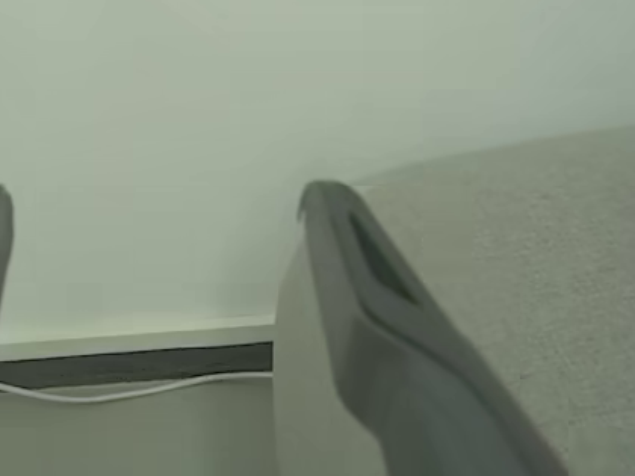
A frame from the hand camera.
Tell me the distance between the camera and the surface at 552,91. (in mm) Just the number. Answer: 594
In this picture, how far from the camera is the surface at 46,153, in mm? Just the number. Answer: 597
What is the depth value of the surface at 71,88, in mm? Just the number. Answer: 562
Tell me the distance between the camera and the surface at 37,349. (in mm) Just the number. Answer: 725
How far from the camera would you say the surface at 70,336 is, in mm? Just the number. Answer: 726
The surface at 49,295 from the surface at 70,336, distance, in mm? Just the number. Answer: 54
How far is the surface at 49,295 from me, looking through this camera, in mm? Just the number. Answer: 694
distance from camera to the surface at 327,41, in mm? Just the number. Answer: 559
